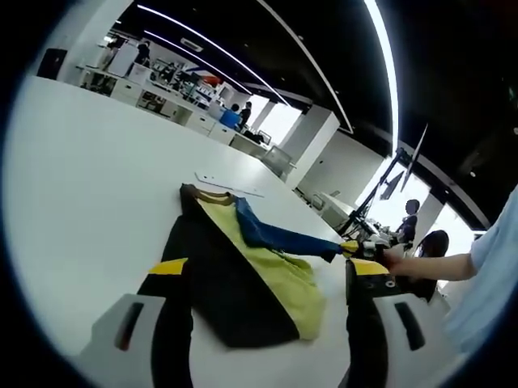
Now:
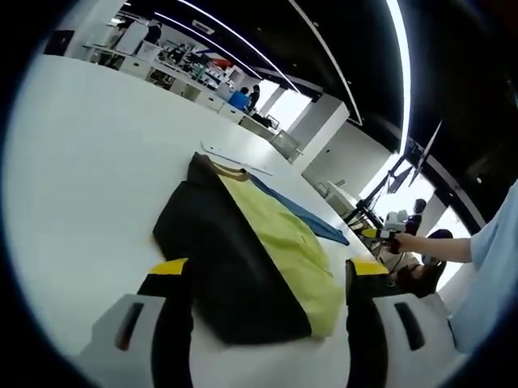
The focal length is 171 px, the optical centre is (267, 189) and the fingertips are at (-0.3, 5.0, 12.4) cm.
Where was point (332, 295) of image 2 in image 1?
[316, 304]
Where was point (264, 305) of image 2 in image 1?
[254, 314]
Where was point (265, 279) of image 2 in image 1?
[256, 293]
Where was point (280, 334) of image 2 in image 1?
[273, 338]
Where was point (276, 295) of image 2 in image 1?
[266, 306]
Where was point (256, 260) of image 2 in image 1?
[247, 277]
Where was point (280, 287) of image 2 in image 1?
[270, 299]
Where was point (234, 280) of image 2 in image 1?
[228, 294]
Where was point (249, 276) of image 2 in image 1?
[242, 291]
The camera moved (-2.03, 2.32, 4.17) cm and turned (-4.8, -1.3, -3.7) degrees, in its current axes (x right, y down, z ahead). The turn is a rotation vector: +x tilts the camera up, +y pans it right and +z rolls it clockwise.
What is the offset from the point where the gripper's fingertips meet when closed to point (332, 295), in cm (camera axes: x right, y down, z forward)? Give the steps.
In image 1: (316, 304)
Lens distortion: too large to triangulate
Estimated depth ~ 20.0 cm
Right of the camera ~ 9.5 cm
Down from the camera ~ 15.5 cm
Offset = (right, down, depth) - fingertips = (9.5, 15.5, 20.0) - (-0.3, 5.0, 12.4) = (9.8, 10.5, 7.6) cm
Between the fingers? no
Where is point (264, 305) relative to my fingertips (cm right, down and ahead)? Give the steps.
In image 1: (254, 314)
Lens distortion: too large to triangulate
Estimated depth ~ 15.5 cm
Right of the camera ~ -0.3 cm
Down from the camera ~ 12.8 cm
Offset = (right, down, depth) - fingertips = (-0.3, 12.8, 15.5) - (-0.3, 5.0, 12.4) = (0.0, 7.8, 3.1) cm
Between the fingers? no
